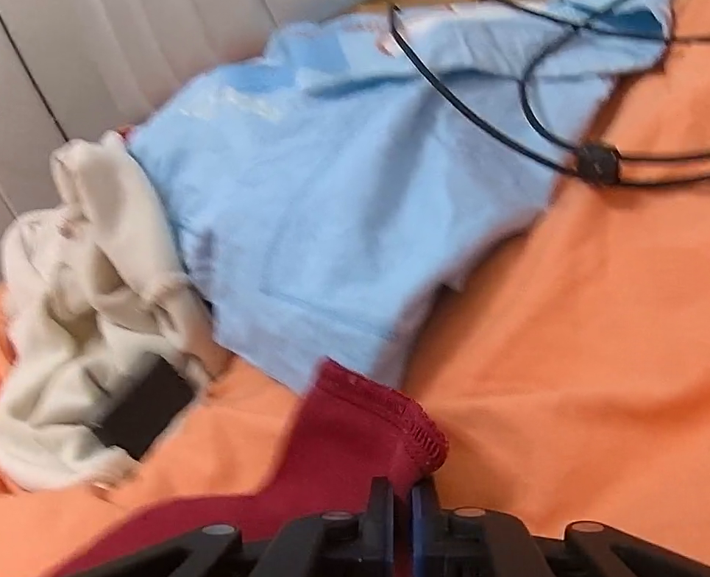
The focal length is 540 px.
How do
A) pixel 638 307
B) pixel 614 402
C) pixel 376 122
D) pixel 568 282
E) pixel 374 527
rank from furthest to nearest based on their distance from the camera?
pixel 376 122 > pixel 568 282 > pixel 638 307 > pixel 614 402 > pixel 374 527

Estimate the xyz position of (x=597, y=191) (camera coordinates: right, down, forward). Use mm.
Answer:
(97, -41, 203)

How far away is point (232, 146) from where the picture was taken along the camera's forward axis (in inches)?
12.29

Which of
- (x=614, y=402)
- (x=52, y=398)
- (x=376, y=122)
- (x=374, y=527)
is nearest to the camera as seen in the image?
(x=374, y=527)

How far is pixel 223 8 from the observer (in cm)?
82.5

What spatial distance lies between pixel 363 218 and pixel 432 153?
0.040m

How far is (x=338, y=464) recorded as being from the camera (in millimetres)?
142

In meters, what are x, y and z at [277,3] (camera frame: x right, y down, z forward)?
(-0.125, -0.438, 0.749)

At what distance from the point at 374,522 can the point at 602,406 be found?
76 mm

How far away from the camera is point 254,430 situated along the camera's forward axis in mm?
200

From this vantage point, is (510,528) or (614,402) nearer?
(510,528)

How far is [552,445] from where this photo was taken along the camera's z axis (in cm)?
13.6

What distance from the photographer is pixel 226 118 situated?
333 millimetres

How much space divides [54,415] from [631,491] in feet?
1.044

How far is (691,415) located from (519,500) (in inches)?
2.07

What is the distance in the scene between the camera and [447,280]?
19.7cm

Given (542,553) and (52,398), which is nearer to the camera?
(542,553)

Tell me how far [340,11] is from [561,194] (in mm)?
601

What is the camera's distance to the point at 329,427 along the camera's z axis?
145 mm

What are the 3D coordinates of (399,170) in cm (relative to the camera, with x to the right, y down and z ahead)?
(1.8, -4.8, 21.9)

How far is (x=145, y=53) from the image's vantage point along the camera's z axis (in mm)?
1043

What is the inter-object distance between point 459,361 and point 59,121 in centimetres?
171.9

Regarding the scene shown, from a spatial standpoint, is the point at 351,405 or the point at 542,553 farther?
the point at 351,405
